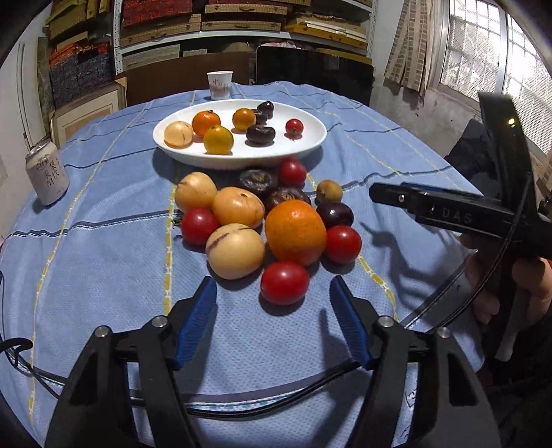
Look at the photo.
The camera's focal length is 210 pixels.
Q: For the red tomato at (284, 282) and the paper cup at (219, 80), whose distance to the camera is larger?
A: the paper cup
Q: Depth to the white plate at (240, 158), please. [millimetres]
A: around 198 mm
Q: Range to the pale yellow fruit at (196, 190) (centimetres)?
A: around 16.5 cm
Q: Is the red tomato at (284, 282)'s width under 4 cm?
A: yep
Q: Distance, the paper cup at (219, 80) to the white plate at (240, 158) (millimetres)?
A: around 436 mm
